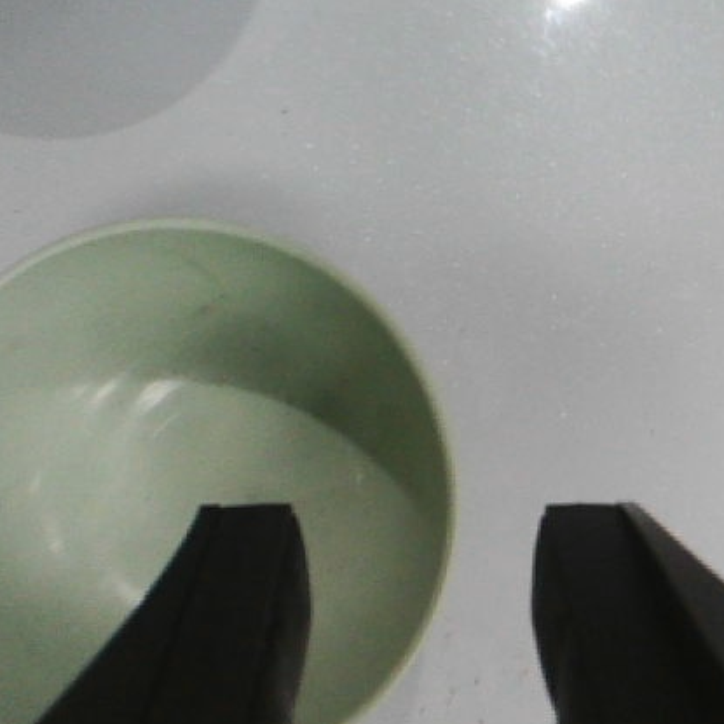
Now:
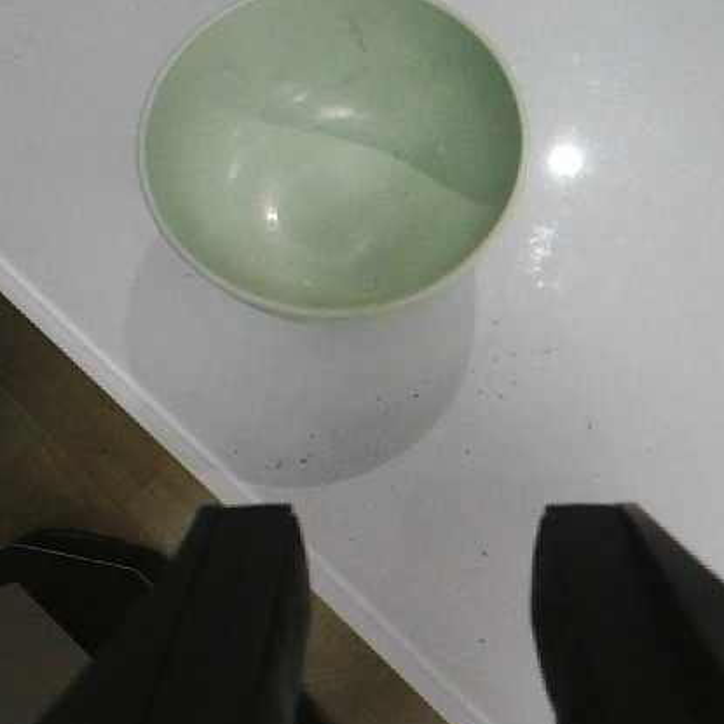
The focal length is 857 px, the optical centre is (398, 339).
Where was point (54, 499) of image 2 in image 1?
hidden
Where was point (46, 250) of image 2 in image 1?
out of view
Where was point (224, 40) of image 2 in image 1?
out of view
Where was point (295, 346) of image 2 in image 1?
hidden
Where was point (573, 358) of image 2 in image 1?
hidden
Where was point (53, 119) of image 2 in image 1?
out of view
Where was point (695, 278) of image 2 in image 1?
out of view
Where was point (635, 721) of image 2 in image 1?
on the gripper
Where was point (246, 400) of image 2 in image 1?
out of view
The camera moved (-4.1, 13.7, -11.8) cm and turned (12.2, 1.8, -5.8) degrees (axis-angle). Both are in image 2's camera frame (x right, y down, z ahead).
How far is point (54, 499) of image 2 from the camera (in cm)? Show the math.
Same point in image 1: hidden, so can't triangulate
Depth by eye ~ 100.3 cm
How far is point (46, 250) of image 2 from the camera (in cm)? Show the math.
Same point in image 1: out of view, so can't triangulate
Depth by eye ~ 34.8 cm
